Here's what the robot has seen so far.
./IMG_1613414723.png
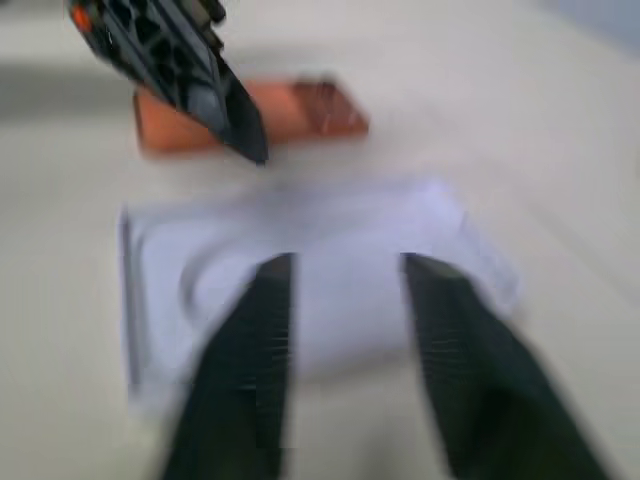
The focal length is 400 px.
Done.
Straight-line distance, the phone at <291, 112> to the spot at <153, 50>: 162 mm.
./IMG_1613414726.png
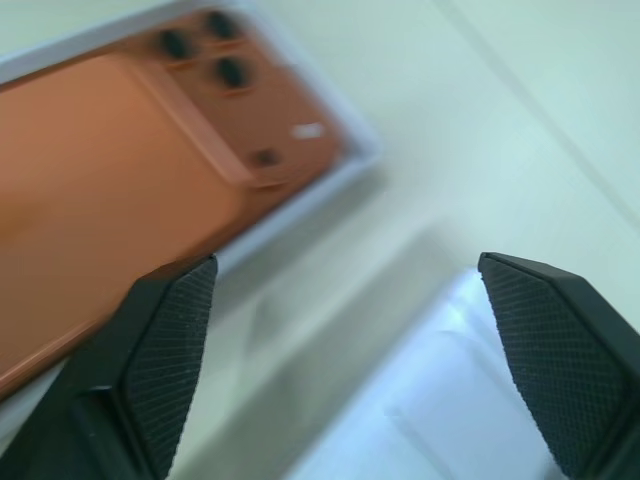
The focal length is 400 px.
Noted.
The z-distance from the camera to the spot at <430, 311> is 166 mm.
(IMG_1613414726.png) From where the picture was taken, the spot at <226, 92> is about 149 mm away.
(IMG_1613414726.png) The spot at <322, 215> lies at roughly 168 mm from the camera.
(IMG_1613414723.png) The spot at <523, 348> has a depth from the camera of 64 mm.
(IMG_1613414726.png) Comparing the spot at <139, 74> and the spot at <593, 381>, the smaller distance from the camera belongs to the spot at <593, 381>.
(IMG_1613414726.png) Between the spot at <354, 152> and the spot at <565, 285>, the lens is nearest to the spot at <565, 285>.
